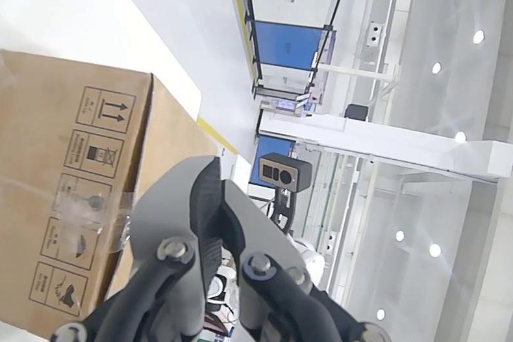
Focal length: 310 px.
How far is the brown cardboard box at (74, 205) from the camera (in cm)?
25.0
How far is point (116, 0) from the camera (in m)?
0.442
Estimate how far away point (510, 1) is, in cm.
430.3
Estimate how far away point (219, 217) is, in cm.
11.1
